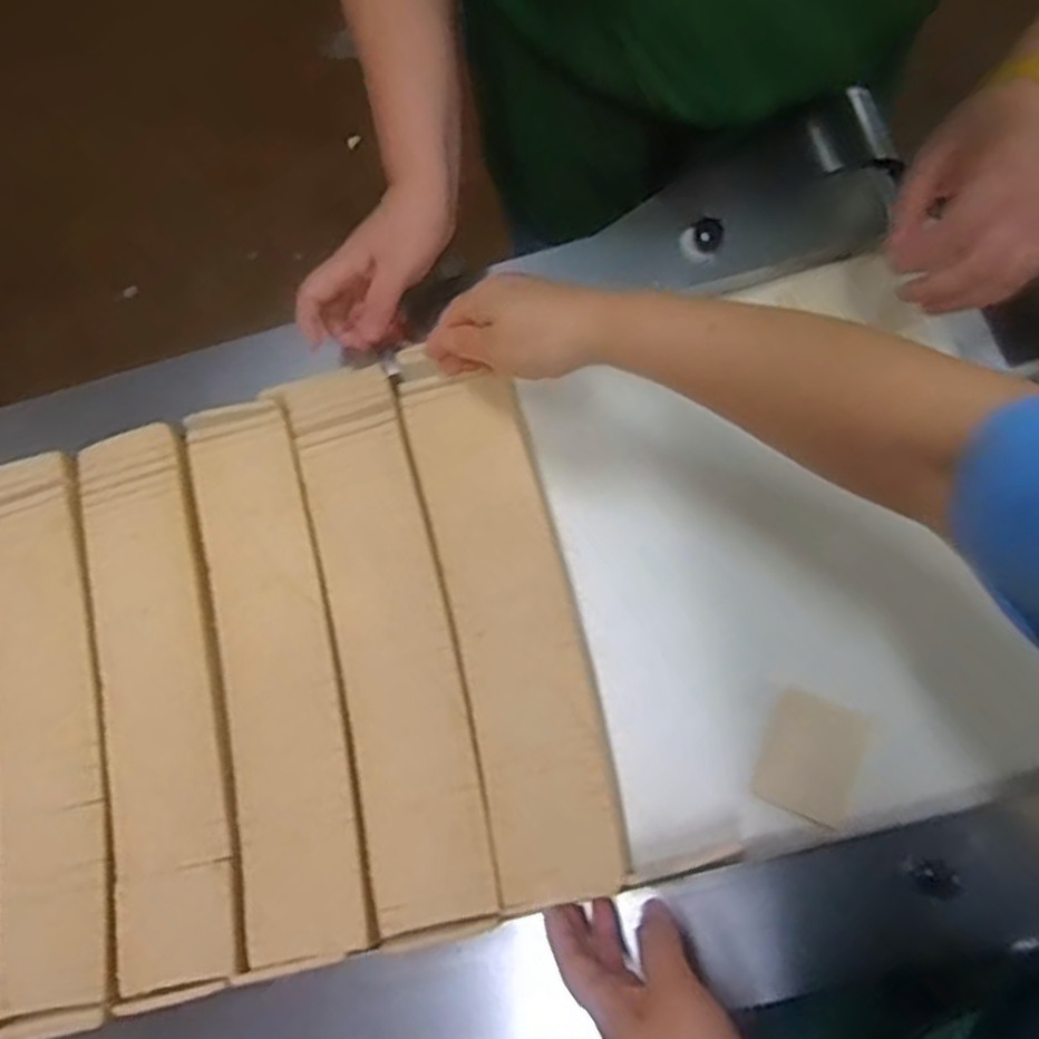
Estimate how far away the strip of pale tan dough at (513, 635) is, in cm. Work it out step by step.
Endpoints: (463, 377), (571, 900)
Physical size: about 35.2 cm
Size in the image = sqrt((571 - 463)^2 + (900 - 377)^2) = 534 px
Focal length: about 850 px
Distance = focal length * physical size / size in the image = 850 * 35.2 / 534 = 56.0 cm
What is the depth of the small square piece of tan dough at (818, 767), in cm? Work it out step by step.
Endpoints: (829, 699), (791, 815)
Physical size: about 8.0 cm
Size in the image = sqrt((829 - 791)^2 + (815 - 699)^2) = 122 px
Distance = focal length * physical size / size in the image = 850 * 8.0 / 122 = 55.7 cm
